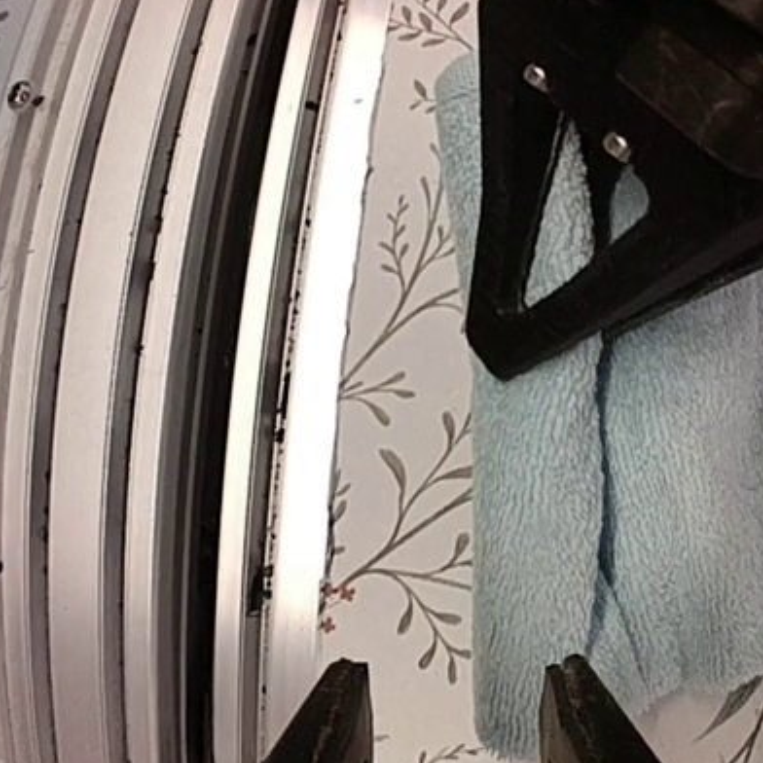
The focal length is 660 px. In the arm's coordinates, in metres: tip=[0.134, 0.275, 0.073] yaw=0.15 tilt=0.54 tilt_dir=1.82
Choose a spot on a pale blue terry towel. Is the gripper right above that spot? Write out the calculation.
Pale blue terry towel: at (719, 495)
Where the gripper would land: (468, 604)
Error right in the picture ~ 0.057 m
Error up in the picture ~ 0.022 m
Picture right, in the arm's axes = (cos(yaw), sin(yaw)) = (cos(0.15), sin(0.15)) = (0.989, 0.149)
Picture up, in the arm's axes = (-sin(yaw), cos(yaw)) = (-0.149, 0.989)
Move = error right * picture right + error up * picture up = 0.057 * (0.989, 0.149) + 0.022 * (-0.149, 0.989) = (0.053, 0.030) m
New position = tip + move = (0.134, 0.275) + (0.053, 0.030) = (0.187, 0.305) m
Length of the move = sqrt(0.053**2 + 0.030**2) = 0.061 m
Lined up (within 0.02 m)? 0.061 >= 0.02, so no
